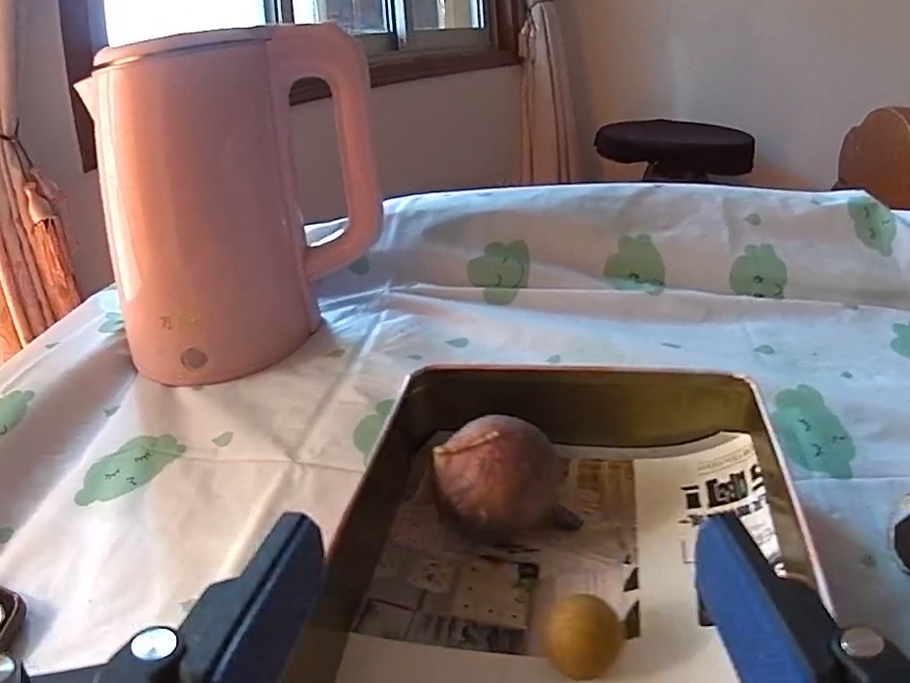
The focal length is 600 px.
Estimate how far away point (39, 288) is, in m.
0.70
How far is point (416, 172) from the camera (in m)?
1.74
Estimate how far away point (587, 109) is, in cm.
246.7
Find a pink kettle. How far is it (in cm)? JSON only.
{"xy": [215, 265], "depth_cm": 32.7}
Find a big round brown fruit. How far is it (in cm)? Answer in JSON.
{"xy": [493, 474], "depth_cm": 20.6}
